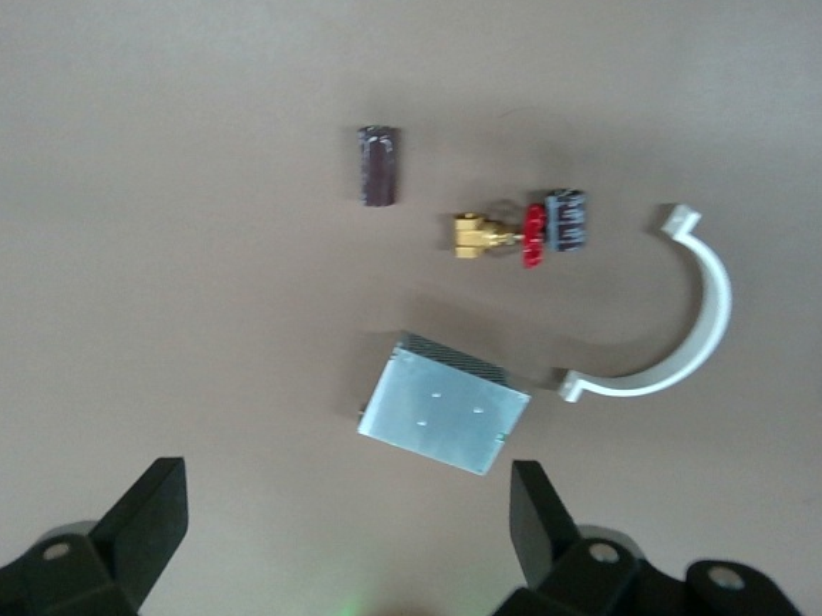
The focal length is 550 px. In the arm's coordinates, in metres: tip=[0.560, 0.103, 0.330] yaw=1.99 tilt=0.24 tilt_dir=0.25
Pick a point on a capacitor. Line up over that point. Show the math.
Capacitor: pixel (379, 165)
Where the gripper would land: (385, 228)
Gap right in the picture ≈ -0.004 m
Gap up in the picture ≈ 0.058 m
Picture right, in the arm's axes = (cos(yaw), sin(yaw)) = (cos(1.99), sin(1.99)) = (-0.407, 0.913)
Picture up, in the arm's axes = (-sin(yaw), cos(yaw)) = (-0.913, -0.407)
Move = gap right × picture right + gap up × picture up = -0.004 × (-0.407, 0.913) + 0.058 × (-0.913, -0.407) = (-0.051, -0.027) m
New position = tip + move = (0.560, 0.103) + (-0.051, -0.027) = (0.509, 0.076) m
Distance to move = √((-0.051)² + (-0.027)²) = 0.058 m
Already lined up (within 0.02 m)? 0.058 ≥ 0.02, so no
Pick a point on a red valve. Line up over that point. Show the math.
Red valve: pixel (511, 231)
Where the gripper would land: (385, 228)
Gap right in the picture ≈ 0.104 m
Gap up in the picture ≈ 0.003 m
Picture right, in the arm's axes = (cos(yaw), sin(yaw)) = (cos(1.99), sin(1.99)) = (-0.407, 0.913)
Picture up, in the arm's axes = (-sin(yaw), cos(yaw)) = (-0.913, -0.407)
Move = gap right × picture right + gap up × picture up = 0.104 × (-0.407, 0.913) + 0.003 × (-0.913, -0.407) = (-0.045, 0.094) m
New position = tip + move = (0.560, 0.103) + (-0.045, 0.094) = (0.515, 0.197) m
Distance to move = √((-0.045)² + 0.094²) = 0.104 m
Already lined up (within 0.02 m)? 0.104 ≥ 0.02, so no
